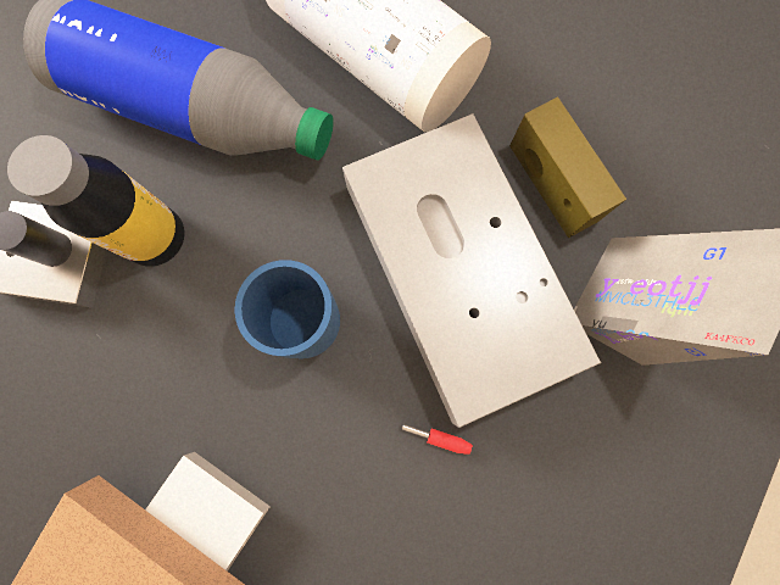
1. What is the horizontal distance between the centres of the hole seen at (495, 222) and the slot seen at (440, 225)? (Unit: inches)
1.3
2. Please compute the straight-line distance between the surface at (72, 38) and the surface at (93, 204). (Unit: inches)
4.9
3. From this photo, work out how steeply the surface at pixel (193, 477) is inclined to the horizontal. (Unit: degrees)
0
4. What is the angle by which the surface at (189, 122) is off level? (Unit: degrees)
61
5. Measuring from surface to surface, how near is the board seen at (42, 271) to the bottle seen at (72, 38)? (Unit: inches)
2.6
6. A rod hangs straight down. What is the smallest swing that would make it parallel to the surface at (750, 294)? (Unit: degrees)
26
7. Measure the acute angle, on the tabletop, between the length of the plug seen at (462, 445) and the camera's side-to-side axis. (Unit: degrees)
18
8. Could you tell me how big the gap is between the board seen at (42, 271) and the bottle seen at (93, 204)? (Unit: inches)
0.3
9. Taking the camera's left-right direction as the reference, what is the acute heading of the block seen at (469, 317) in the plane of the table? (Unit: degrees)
66
